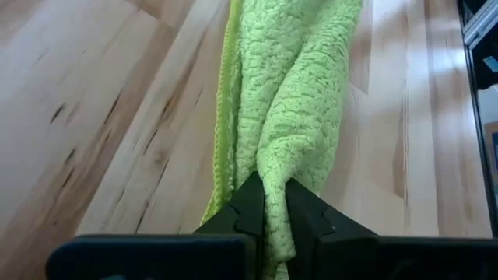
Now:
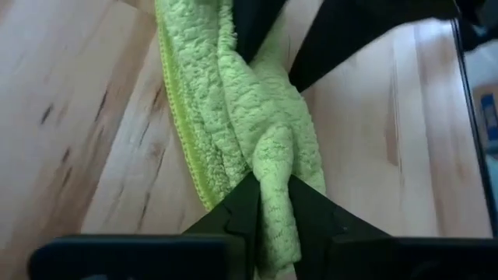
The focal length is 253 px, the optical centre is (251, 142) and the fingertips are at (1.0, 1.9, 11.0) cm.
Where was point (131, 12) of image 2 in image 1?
[152, 23]
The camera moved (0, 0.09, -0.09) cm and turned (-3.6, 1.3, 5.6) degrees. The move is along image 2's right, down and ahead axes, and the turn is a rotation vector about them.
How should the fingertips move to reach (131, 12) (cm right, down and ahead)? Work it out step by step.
Same point in image 1: (152, 23)
Lens distortion: small
Without the rotation = (152, 23) rotated by (3.6, -1.3, -5.6) degrees = (130, 13)
Parallax in x = 130 - 131 = -1 px, too small to triangulate
Depth ≈ 10.1 cm
Right of the camera = (x - centre x) * depth / focal length = (131 - 251) * 10.1 / 253 = -4.8 cm
Down from the camera = (y - centre y) * depth / focal length = (12 - 142) * 10.1 / 253 = -5.2 cm
From the fingertips = (right, down, depth) - fingertips = (-4.8, -5.2, 10.1) - (1.0, 1.9, 11.0) = (-5.8, -7.1, -0.9) cm
Between the fingers? no
